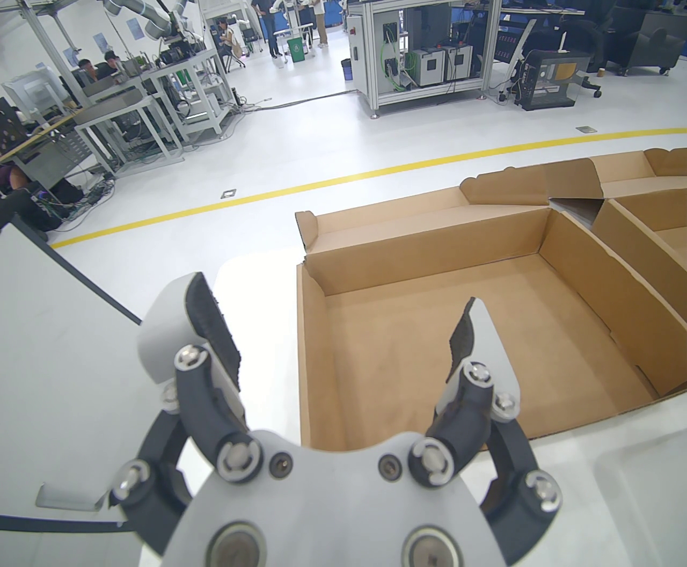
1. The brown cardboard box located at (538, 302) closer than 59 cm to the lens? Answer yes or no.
Yes.
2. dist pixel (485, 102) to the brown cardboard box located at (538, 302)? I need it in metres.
~3.257 m
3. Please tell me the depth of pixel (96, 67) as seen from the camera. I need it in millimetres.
Looks like 3051 mm.
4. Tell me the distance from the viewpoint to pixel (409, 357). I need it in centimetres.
Depth: 27.3 cm.
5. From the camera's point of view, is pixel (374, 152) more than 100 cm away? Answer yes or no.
Yes.
